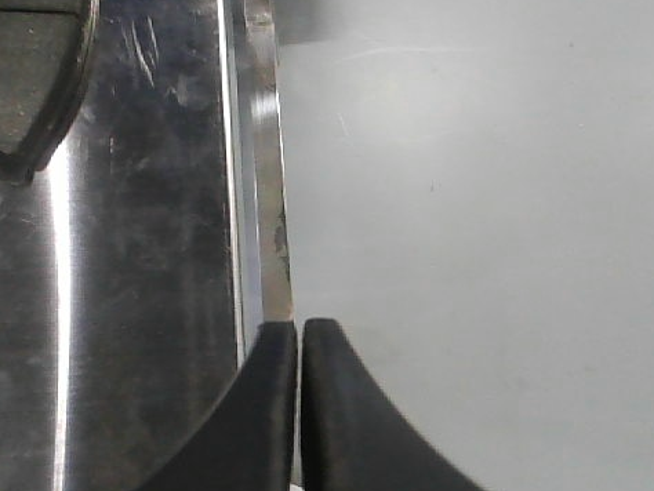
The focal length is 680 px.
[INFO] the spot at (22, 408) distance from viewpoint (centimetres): 23.0
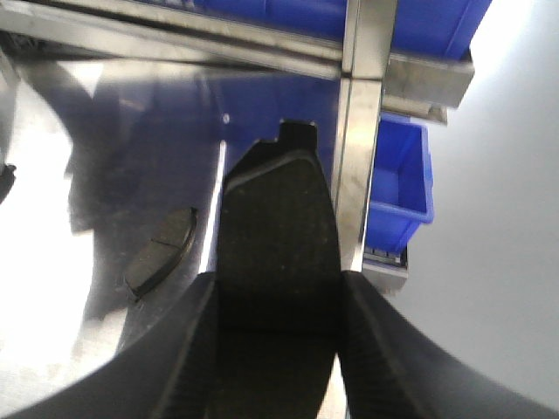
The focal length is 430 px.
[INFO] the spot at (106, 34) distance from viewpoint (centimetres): 67.0
